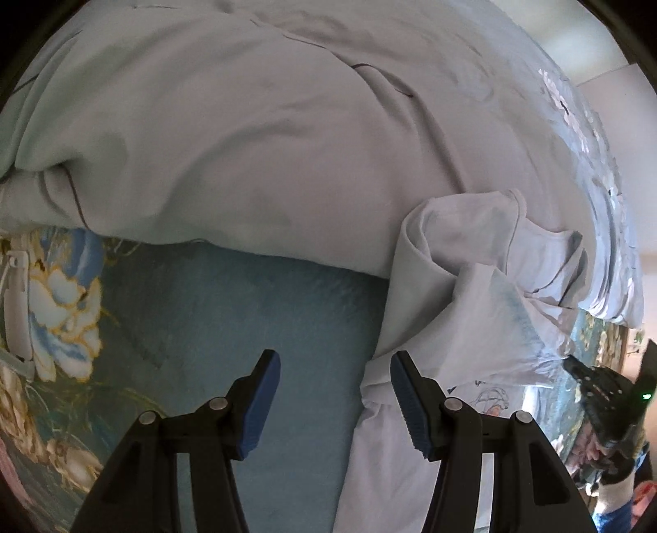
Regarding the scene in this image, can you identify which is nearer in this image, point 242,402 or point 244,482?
point 242,402

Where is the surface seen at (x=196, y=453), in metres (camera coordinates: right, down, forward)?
(-0.036, 0.046, 0.049)

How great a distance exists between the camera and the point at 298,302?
0.20 m

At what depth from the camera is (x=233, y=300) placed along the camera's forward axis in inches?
7.44

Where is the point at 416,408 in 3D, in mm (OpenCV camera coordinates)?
(30, 44, 75)

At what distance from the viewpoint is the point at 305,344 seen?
0.669 ft

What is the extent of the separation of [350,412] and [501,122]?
41.0cm

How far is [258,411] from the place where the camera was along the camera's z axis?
7.8cm

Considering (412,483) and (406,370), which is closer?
(406,370)

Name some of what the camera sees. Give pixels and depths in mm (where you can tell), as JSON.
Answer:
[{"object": "teal bedspread", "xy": [263, 312], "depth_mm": 195}, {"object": "white T-shirt", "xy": [464, 312]}]

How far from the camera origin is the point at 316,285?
0.20 metres

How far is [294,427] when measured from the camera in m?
0.20

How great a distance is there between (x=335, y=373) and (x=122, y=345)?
0.20 m

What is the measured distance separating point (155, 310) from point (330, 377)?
16.2 cm

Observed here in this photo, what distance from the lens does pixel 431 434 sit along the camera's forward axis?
0.202 feet

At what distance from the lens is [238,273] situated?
0.19 m

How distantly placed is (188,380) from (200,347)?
0.03 meters
